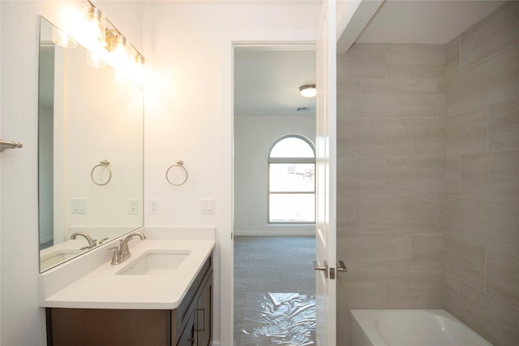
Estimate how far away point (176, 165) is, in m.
1.908
